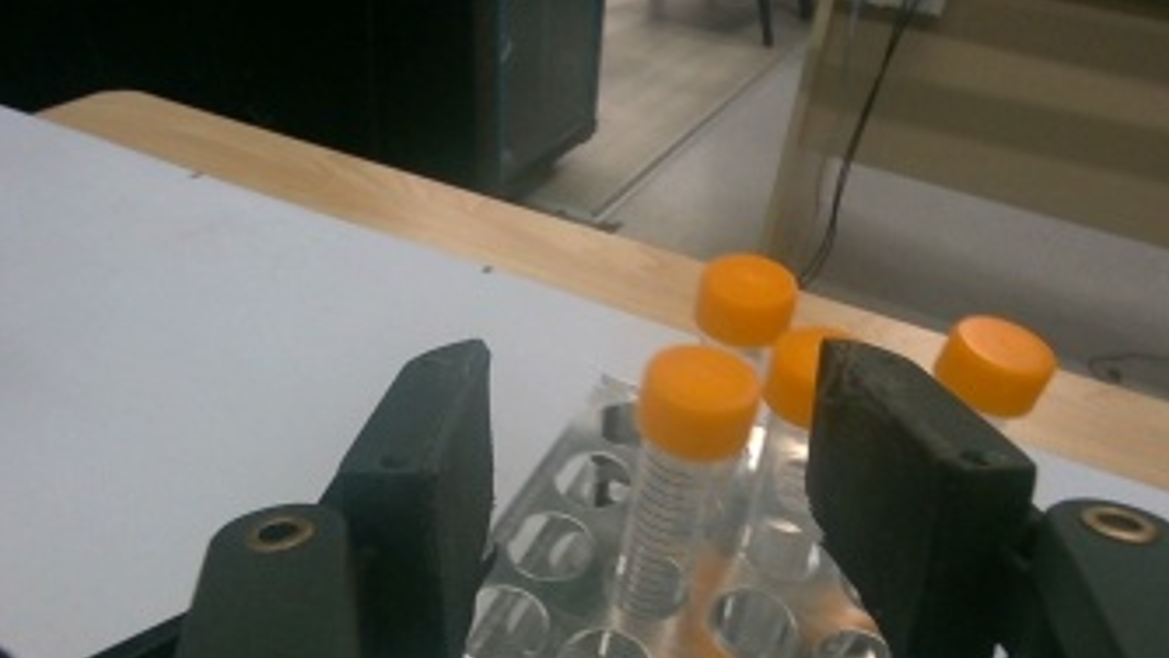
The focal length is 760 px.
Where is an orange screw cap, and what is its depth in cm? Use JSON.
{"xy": [750, 292], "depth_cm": 15.7}
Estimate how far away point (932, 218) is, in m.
2.03
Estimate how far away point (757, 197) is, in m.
2.08
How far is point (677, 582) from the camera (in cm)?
15.8
